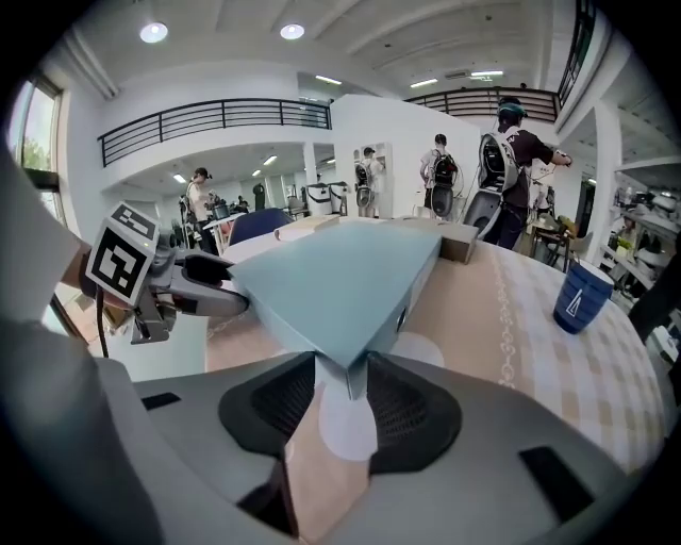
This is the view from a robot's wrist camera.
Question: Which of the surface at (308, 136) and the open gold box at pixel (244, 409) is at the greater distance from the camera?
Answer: I can't spot any open gold box.

Question: What's the camera's distance to the surface at (381, 346)?
Answer: 12.2cm

Question: Compare the box at pixel (341, 288) with the surface at (269, 204): which one is closer to the camera?
Answer: the box at pixel (341, 288)

